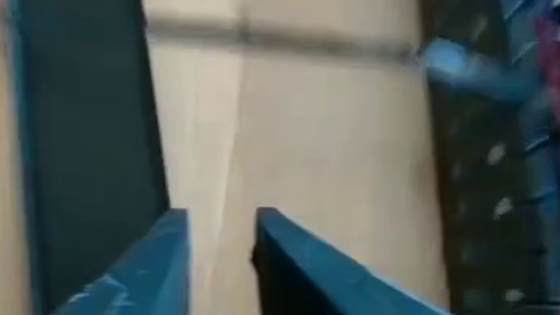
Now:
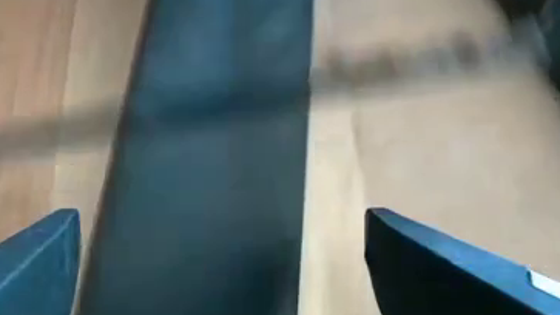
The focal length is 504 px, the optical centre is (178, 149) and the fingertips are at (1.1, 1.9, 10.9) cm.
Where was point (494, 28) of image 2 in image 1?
[411, 32]
